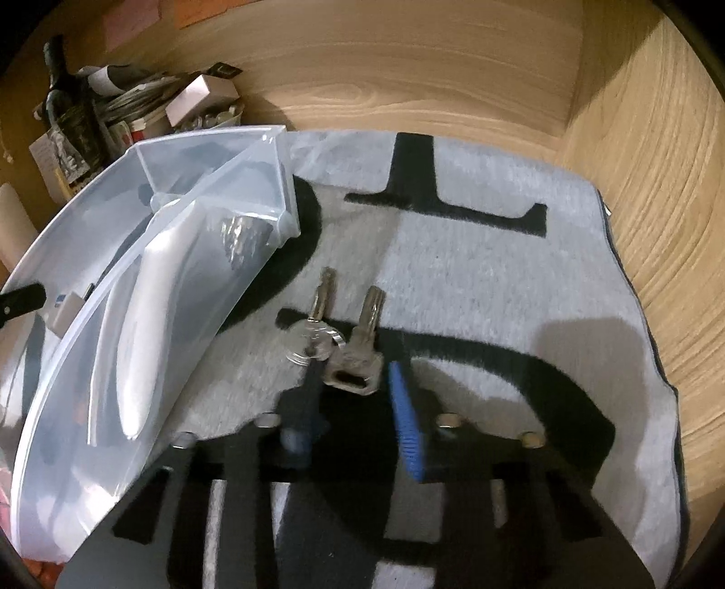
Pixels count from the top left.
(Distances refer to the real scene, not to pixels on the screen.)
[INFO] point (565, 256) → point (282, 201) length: 20.6 centimeters
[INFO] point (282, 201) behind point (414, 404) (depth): 7.4 centimeters
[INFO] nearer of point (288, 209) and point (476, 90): Point (288, 209)
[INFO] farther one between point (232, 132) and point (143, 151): Point (143, 151)
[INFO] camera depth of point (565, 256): 16.7 centimeters
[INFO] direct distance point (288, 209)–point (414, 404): 13.5 centimeters
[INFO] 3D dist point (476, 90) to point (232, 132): 28.4 centimeters
